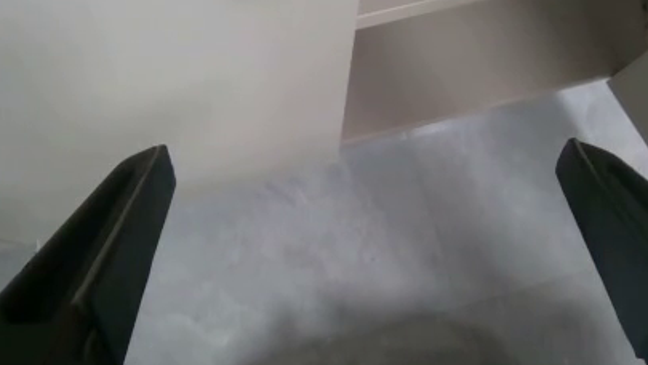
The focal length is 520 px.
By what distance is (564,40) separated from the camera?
0.715 meters

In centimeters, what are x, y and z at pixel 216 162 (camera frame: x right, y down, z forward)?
(-11.3, -2.1, 55.5)

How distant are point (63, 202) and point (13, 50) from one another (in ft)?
0.976

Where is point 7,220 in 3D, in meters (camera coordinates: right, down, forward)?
(-0.323, 0.038, 0.534)

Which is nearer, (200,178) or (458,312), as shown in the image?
(200,178)

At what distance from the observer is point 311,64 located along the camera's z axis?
0.387 metres

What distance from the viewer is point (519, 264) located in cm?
77.0

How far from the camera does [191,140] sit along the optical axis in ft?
1.519

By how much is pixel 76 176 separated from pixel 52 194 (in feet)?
0.165

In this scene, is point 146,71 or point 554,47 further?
point 554,47

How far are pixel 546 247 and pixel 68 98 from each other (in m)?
0.683

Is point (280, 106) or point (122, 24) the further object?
point (280, 106)

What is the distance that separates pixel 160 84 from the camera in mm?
347

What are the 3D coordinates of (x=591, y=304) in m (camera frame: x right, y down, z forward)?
(0.391, 0.179, 0.760)

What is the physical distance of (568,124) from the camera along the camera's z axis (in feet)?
2.698

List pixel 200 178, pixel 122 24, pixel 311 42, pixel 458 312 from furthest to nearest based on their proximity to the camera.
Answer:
1. pixel 458 312
2. pixel 200 178
3. pixel 311 42
4. pixel 122 24

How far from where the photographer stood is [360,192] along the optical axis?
786 mm

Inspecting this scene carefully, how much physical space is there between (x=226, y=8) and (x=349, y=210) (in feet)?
1.710

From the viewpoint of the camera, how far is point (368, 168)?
0.795 metres

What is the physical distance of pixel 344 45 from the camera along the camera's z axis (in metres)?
0.375

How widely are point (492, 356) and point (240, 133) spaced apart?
0.497 m

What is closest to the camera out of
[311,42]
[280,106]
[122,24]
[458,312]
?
[122,24]

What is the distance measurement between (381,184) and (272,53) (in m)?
0.463
